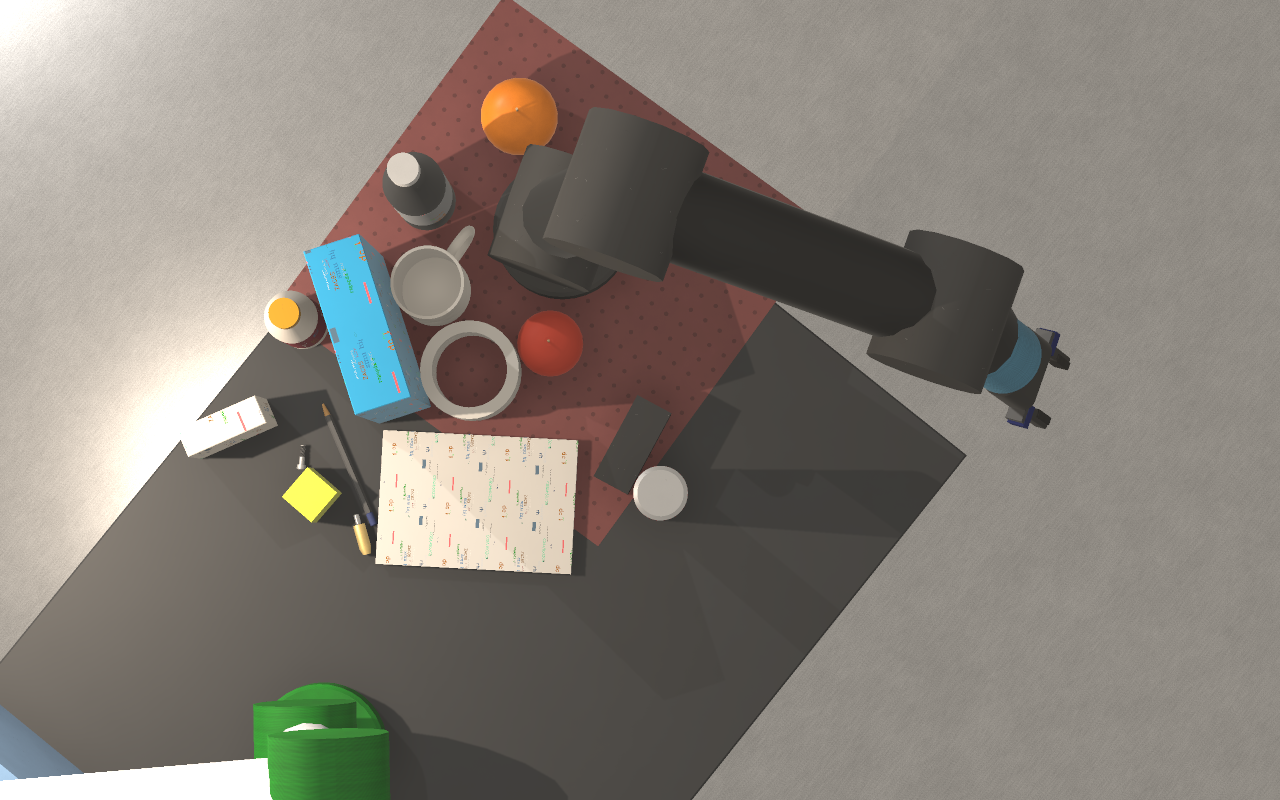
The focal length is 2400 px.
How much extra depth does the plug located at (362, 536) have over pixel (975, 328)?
Roughly 0.38 metres farther from the camera.
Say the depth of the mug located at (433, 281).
Approximately 2.47 metres.
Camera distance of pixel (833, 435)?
Roughly 2.46 metres.
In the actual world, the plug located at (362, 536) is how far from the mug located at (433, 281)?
approx 0.27 metres
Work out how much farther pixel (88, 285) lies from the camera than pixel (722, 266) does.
Pixel (88, 285) sits 1.39 metres further back.
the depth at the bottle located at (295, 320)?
About 2.33 metres.
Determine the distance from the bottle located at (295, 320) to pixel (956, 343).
0.67 metres or so.
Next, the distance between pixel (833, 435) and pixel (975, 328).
Somewhere around 0.42 metres.
